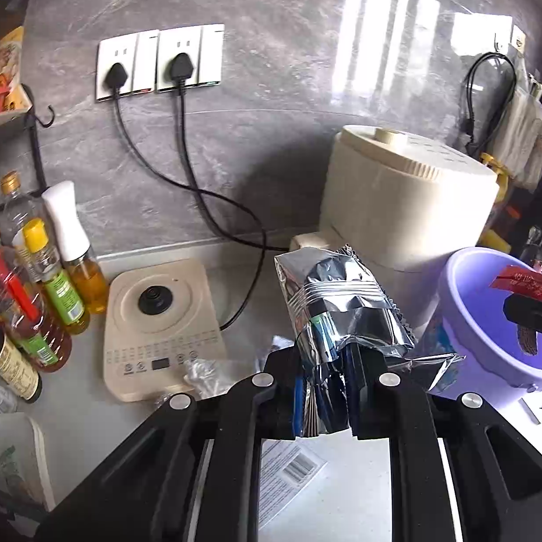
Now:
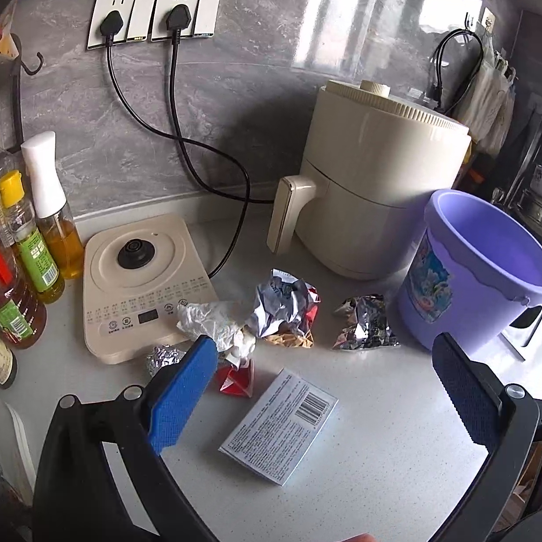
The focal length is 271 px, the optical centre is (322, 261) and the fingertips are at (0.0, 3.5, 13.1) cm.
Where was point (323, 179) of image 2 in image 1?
[337, 238]
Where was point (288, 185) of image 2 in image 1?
[298, 246]
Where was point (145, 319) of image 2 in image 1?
[157, 366]
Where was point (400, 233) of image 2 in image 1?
[415, 296]
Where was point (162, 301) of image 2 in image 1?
[175, 351]
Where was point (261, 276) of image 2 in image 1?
[274, 328]
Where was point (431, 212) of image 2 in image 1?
[444, 280]
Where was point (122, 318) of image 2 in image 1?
[137, 362]
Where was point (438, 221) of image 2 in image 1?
[447, 294]
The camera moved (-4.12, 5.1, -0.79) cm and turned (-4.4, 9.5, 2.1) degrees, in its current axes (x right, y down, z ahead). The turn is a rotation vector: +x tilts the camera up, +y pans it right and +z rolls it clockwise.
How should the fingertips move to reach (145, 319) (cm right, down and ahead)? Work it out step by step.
Match in image 1: (157, 366)
Lens distortion: too large to triangulate
Depth ≈ 24.1 cm
Right of the camera ≈ -19.1 cm
Down from the camera ≈ 6.3 cm
Offset = (right, down, depth) - fingertips = (-19.1, 6.3, 24.1) - (0.0, 3.5, 13.1) = (-19.1, 2.8, 11.0) cm
Between the fingers? no
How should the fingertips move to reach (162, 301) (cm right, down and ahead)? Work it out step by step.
Match in image 1: (175, 351)
Lens distortion: too large to triangulate
Depth ≈ 26.4 cm
Right of the camera ≈ -18.0 cm
Down from the camera ≈ 4.5 cm
Offset = (right, down, depth) - fingertips = (-18.0, 4.5, 26.4) - (0.0, 3.5, 13.1) = (-18.0, 1.0, 13.3) cm
Between the fingers? no
